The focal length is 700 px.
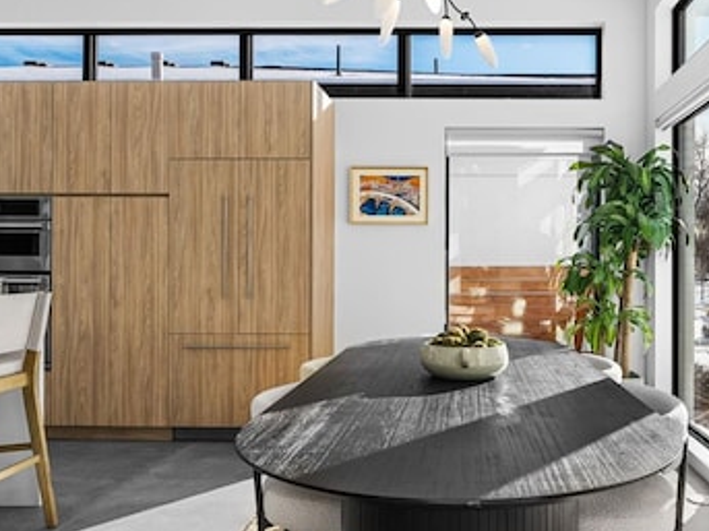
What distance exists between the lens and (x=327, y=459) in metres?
1.45

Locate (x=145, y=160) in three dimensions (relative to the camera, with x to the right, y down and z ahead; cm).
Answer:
(-129, -67, 467)

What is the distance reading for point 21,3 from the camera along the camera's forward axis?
5.52 metres

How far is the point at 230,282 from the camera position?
4.59 metres

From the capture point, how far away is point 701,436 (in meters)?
3.98

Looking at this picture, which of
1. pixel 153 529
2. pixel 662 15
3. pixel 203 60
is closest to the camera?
pixel 153 529

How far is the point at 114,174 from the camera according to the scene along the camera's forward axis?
15.4 feet

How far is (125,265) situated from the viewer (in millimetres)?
4709

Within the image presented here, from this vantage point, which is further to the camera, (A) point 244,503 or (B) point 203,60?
(B) point 203,60

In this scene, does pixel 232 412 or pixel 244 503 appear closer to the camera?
pixel 244 503

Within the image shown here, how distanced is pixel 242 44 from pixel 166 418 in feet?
8.97

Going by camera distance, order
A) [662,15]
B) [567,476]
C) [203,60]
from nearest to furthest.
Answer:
[567,476]
[662,15]
[203,60]

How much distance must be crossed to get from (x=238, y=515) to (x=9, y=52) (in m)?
4.18

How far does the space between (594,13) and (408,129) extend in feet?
5.21

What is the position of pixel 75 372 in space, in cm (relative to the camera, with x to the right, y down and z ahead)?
(-173, 68, 477)

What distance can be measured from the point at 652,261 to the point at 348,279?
85.6 inches

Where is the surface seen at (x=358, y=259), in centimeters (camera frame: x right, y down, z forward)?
(5, -5, 517)

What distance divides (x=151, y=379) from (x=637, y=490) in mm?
3466

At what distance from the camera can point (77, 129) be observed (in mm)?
4732

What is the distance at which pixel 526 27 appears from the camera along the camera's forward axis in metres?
4.99

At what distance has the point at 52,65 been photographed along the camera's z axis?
5661mm

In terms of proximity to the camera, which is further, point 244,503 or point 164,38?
point 164,38

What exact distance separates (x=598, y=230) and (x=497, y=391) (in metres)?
2.70
